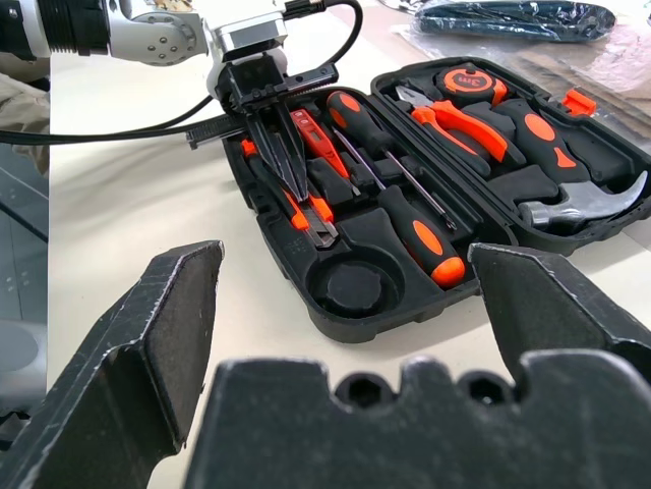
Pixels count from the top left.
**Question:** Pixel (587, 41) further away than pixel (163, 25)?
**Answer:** yes

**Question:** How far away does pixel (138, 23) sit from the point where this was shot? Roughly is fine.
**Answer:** about 29cm

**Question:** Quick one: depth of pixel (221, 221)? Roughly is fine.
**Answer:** about 30cm

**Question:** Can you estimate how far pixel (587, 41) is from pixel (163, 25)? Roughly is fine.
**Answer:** about 46cm

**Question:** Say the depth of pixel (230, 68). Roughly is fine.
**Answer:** about 29cm

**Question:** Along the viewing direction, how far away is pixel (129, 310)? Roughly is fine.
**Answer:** about 6cm

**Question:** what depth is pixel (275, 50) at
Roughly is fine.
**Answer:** about 30cm

